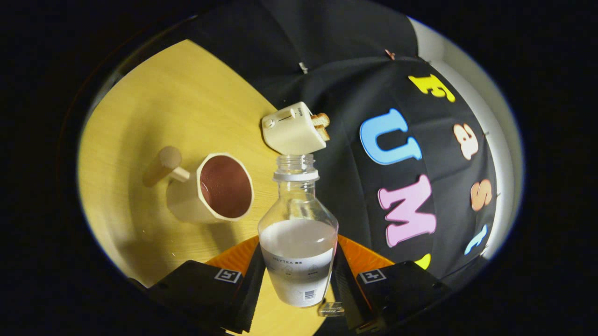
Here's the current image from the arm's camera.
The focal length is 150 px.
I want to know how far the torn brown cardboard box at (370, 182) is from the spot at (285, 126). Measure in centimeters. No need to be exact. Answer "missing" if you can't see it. missing
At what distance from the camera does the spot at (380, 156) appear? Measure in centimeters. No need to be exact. 66
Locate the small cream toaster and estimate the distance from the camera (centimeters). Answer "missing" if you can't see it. (292, 128), 42 centimetres
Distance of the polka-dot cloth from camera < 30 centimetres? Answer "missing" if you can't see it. missing
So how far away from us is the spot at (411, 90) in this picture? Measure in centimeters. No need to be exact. 63
